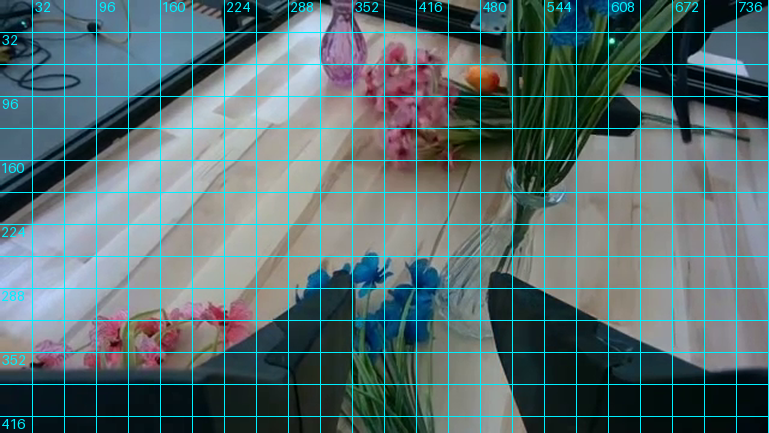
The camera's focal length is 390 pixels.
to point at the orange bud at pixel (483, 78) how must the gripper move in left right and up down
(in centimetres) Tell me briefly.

Roughly 11 centimeters to the right and 6 centimeters up.

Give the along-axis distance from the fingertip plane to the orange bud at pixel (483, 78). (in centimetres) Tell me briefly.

Approximately 42 centimeters.

